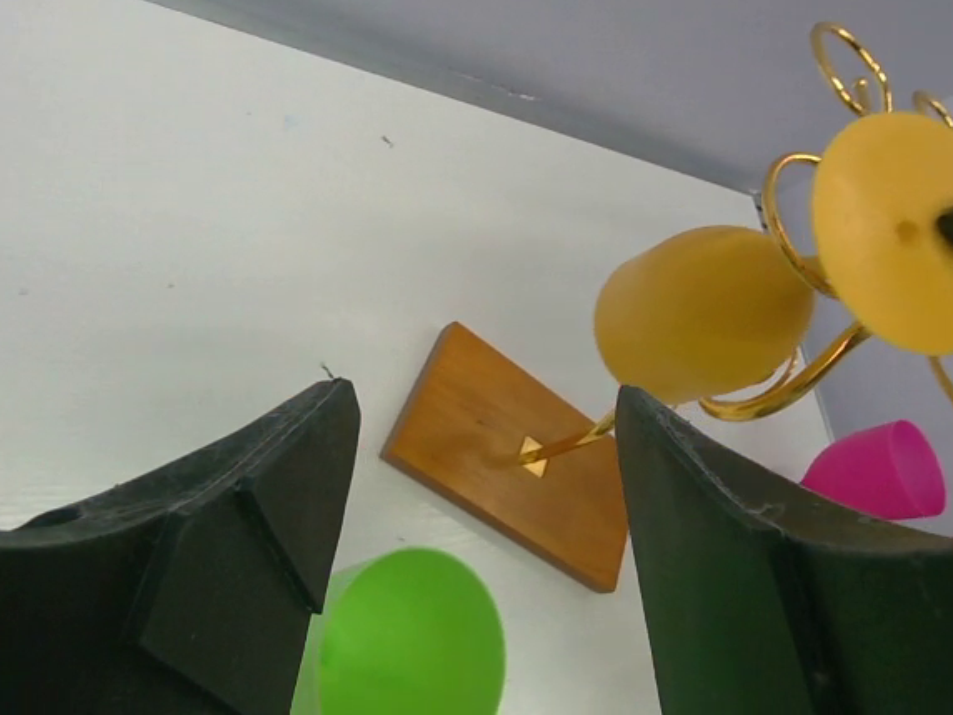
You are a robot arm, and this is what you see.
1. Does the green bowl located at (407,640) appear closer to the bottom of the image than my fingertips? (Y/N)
Y
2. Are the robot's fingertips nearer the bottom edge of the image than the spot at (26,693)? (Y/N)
N
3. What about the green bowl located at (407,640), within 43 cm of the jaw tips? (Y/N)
Y
